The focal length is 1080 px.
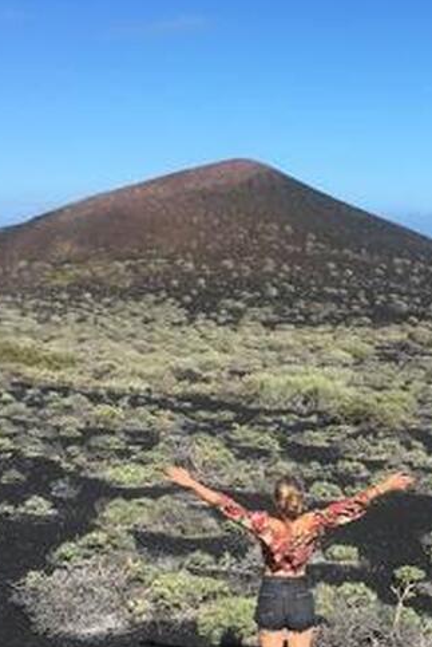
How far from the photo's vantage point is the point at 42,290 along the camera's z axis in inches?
2553

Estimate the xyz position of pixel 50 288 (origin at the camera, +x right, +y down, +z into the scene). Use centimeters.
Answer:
(-984, -204, 6482)

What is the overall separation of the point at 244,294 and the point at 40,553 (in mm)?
47491

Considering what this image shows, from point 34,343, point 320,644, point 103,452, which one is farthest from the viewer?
point 34,343

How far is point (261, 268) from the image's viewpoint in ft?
224

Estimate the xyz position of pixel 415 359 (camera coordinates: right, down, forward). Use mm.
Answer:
(7631, 1382, 40899)

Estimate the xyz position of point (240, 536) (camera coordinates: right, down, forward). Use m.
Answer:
(0.36, 3.23, 16.24)

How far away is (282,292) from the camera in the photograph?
6314 centimetres

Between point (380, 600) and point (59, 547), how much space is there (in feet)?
15.4

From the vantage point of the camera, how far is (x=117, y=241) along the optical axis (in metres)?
74.8

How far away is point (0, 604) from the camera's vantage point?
13.0 m

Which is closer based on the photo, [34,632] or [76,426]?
[34,632]

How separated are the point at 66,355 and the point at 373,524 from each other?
20.6 meters

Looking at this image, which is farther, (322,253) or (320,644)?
(322,253)

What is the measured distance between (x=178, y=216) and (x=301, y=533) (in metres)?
70.6

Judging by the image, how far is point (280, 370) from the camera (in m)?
35.1

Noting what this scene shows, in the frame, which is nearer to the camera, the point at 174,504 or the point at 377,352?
the point at 174,504

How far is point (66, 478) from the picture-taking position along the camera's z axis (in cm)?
1994

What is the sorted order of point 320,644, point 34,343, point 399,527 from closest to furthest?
point 320,644 < point 399,527 < point 34,343

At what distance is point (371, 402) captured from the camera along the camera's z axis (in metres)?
28.0

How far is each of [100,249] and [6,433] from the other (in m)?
50.2

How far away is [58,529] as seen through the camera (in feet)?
54.1

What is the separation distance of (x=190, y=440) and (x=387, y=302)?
3972 centimetres
